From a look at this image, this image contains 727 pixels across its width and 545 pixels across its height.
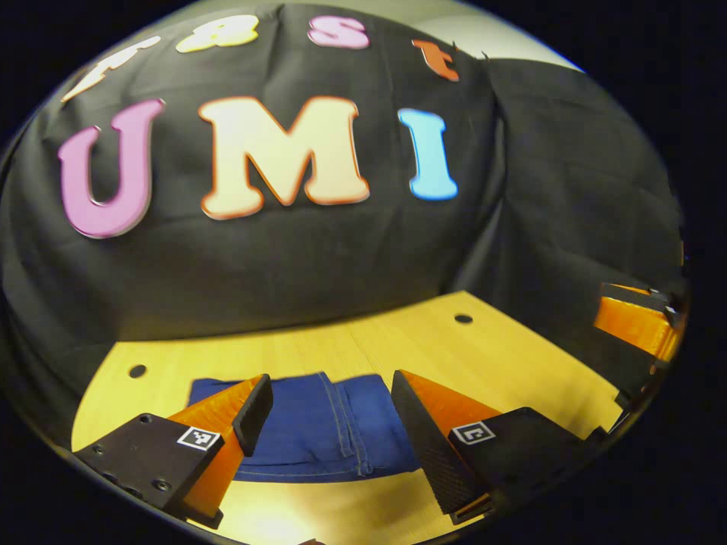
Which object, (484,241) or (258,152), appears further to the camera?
(484,241)

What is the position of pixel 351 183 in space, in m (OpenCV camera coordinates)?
(-0.016, -0.154, 0.346)

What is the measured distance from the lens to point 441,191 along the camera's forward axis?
425mm

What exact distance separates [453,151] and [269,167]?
34.2 cm

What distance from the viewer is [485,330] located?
44.1 cm

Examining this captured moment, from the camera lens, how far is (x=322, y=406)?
26.8 cm

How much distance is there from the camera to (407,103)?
31.2 centimetres

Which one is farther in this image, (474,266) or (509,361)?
(474,266)

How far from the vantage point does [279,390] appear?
0.949 feet

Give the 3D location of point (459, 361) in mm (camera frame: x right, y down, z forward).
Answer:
(165, 166, 360)

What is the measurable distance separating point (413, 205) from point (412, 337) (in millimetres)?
268

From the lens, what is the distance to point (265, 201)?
303 millimetres

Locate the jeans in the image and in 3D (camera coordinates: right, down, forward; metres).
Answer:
[313,427], at (-0.052, 0.214, 0.234)

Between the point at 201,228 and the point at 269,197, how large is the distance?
0.367 feet

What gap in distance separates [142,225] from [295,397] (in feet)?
1.17

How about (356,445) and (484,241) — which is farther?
(484,241)

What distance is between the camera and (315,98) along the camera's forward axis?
0.835 feet

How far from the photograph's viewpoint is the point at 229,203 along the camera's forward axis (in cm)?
28.2
